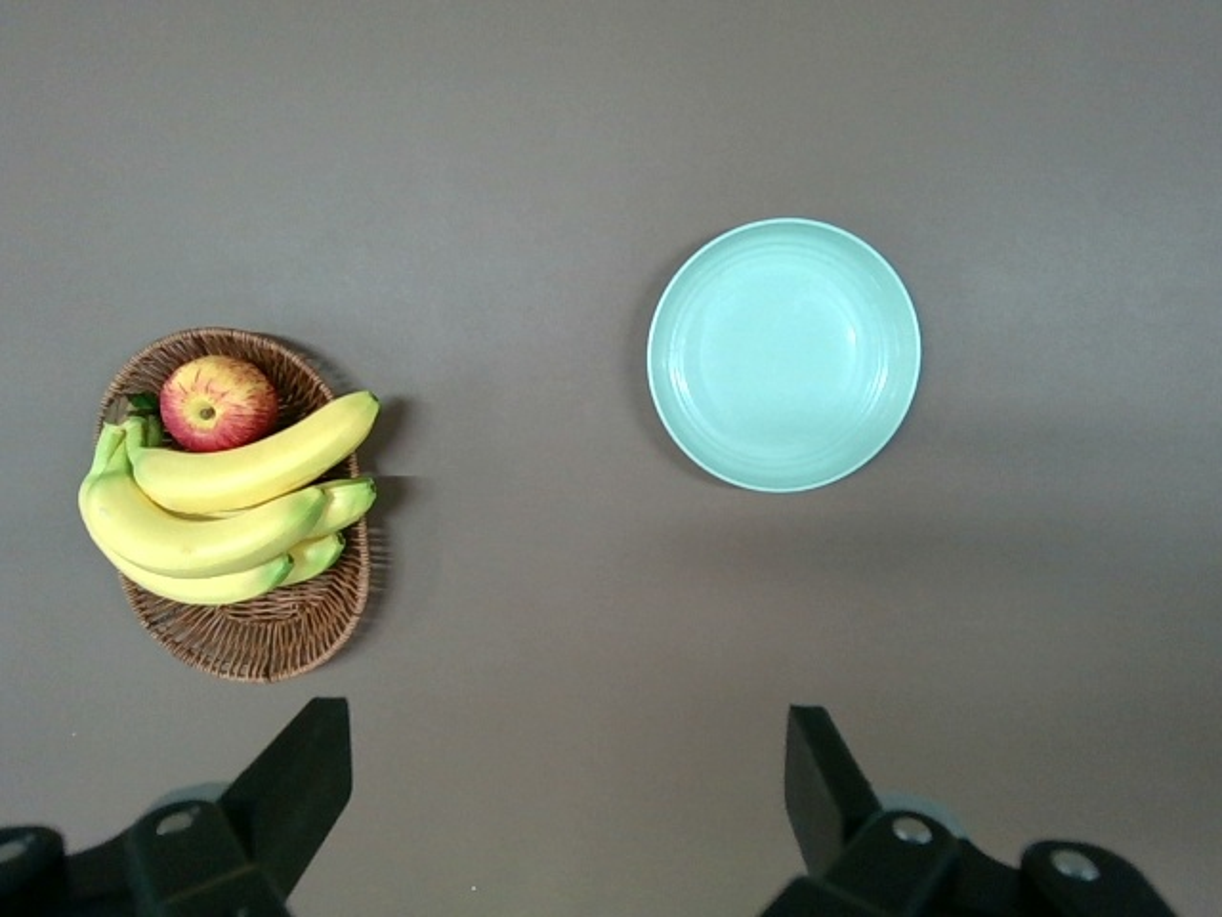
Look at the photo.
**If a hand at the photo's centre retreats from the brown wicker basket seen at x=251, y=640, does it go right or left?**
right

**Should a person facing the camera turn left to look at the brown wicker basket seen at x=251, y=640?**
no

